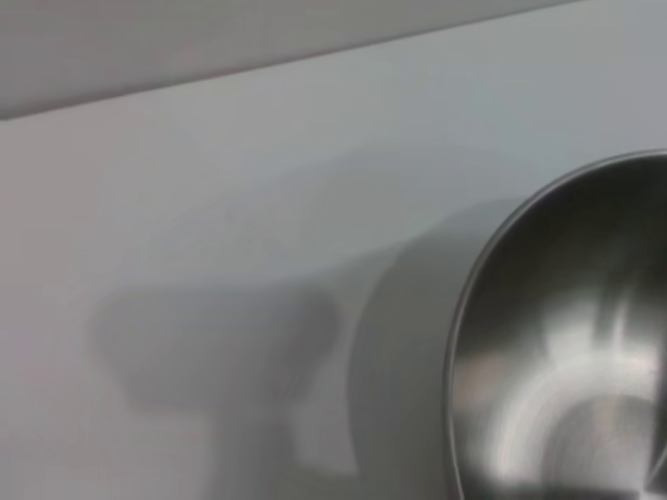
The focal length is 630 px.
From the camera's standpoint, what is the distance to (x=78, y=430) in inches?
10.07

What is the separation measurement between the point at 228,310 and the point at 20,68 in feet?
0.507

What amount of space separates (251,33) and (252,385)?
19.0cm

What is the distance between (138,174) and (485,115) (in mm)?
194

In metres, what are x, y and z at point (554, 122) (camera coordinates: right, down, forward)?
(0.130, -0.075, 0.365)

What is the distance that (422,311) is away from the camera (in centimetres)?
29.8

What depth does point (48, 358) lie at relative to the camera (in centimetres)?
27.0

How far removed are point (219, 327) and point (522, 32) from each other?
0.880 ft

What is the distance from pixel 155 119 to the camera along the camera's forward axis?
33.8 centimetres

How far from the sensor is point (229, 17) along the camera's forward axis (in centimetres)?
32.8

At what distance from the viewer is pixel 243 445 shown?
25.9cm

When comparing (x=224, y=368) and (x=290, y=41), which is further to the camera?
(x=290, y=41)

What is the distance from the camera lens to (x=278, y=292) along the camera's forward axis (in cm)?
29.6

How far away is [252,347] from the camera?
281 millimetres

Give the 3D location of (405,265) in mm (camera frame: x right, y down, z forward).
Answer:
(39, 6, 311)

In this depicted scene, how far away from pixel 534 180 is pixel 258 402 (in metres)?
0.189

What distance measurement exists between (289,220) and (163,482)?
0.438 ft

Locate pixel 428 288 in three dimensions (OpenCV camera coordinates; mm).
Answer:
(49, 17, 305)

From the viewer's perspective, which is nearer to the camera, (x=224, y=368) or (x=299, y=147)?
(x=224, y=368)

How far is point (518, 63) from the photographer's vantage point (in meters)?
0.387

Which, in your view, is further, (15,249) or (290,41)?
(290,41)
